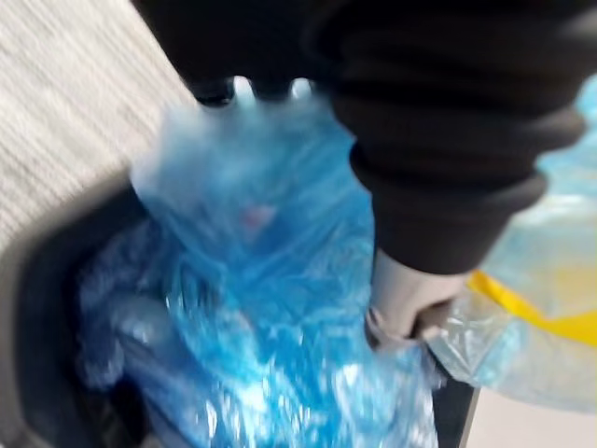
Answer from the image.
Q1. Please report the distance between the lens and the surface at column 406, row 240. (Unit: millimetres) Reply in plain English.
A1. The surface at column 406, row 240 sits 72 mm from the camera.

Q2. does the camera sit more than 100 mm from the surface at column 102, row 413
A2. yep

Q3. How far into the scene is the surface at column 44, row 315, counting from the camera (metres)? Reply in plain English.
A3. Seen from the camera, the surface at column 44, row 315 lies at a depth of 0.138 m.

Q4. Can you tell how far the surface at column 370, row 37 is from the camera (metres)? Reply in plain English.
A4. Looking through the camera, the surface at column 370, row 37 is about 0.055 m away.

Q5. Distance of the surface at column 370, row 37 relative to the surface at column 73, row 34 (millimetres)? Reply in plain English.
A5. The surface at column 73, row 34 and the surface at column 370, row 37 sit about 652 mm from each other.

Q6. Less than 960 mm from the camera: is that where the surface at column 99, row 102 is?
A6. yep

